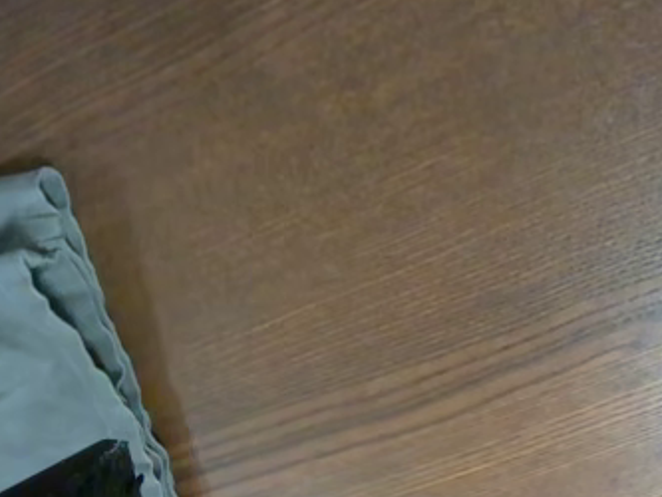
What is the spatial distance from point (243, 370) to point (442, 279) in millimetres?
99

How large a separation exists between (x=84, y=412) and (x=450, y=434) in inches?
6.69

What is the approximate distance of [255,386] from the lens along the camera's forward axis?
297 mm

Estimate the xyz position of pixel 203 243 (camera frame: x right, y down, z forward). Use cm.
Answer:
(-5.3, -0.2, 28.8)

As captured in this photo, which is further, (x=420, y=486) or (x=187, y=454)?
(x=187, y=454)

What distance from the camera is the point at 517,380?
267 mm

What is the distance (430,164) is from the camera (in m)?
0.26

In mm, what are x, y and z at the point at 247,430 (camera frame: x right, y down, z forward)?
(-36, 82, 302)

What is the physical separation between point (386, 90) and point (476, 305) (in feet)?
0.31

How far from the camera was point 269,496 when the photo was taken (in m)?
0.31

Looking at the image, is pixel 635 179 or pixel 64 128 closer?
pixel 635 179

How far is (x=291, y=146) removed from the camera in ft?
0.88

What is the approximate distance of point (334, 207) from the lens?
270 millimetres

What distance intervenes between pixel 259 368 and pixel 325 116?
0.11 metres

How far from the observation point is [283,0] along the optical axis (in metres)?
0.26

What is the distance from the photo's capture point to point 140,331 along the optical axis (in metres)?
0.30

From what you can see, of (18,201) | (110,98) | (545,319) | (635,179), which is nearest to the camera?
(635,179)

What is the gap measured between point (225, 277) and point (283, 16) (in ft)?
0.36

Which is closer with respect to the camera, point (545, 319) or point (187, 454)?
point (545, 319)

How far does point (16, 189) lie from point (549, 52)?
232 mm

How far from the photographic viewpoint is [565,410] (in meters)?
0.27

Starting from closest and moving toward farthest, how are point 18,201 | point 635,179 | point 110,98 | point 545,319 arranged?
point 635,179 → point 545,319 → point 110,98 → point 18,201

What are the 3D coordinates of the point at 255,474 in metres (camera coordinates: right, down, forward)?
(-0.033, 0.104, 0.306)
